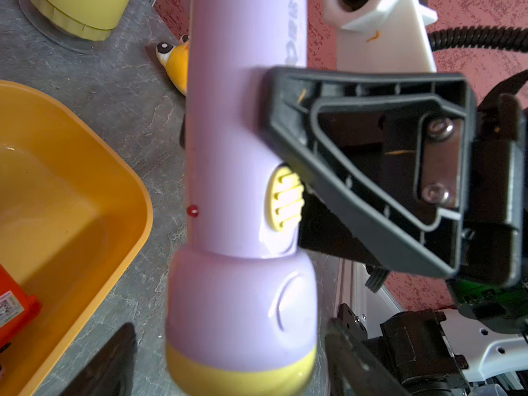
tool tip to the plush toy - 17.5 in.
